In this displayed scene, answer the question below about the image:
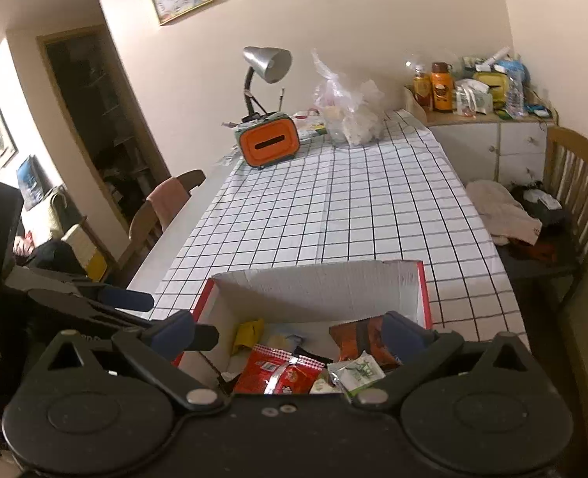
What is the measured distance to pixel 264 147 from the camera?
0.879m

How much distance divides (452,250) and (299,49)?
1.032 m

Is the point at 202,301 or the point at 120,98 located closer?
the point at 202,301

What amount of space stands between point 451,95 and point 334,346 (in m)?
0.967

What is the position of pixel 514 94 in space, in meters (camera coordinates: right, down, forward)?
(0.806, -0.533, 0.731)

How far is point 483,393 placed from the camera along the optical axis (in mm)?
49

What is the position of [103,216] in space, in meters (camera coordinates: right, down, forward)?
(-1.563, -0.193, 2.008)

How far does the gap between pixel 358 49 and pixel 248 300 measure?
110.0 centimetres

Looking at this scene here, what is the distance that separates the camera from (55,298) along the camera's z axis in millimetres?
110

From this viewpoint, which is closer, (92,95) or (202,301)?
(202,301)

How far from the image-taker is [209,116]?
49.48 inches

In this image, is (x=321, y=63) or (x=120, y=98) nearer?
(x=321, y=63)

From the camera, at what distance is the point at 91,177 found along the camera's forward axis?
1.907 m

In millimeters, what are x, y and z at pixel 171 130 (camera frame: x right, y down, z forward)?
(-628, -562, 1329)

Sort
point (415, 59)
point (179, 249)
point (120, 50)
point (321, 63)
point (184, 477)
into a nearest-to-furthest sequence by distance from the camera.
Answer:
point (184, 477)
point (179, 249)
point (321, 63)
point (415, 59)
point (120, 50)

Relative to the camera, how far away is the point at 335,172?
30.18 inches

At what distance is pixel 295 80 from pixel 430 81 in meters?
0.566

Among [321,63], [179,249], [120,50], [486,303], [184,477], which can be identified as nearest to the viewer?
[184,477]

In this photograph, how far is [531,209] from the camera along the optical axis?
777 millimetres

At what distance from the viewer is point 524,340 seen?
0.898 feet

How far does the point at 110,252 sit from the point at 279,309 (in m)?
2.114

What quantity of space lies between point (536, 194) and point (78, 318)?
1.267m

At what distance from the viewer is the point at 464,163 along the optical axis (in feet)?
2.966
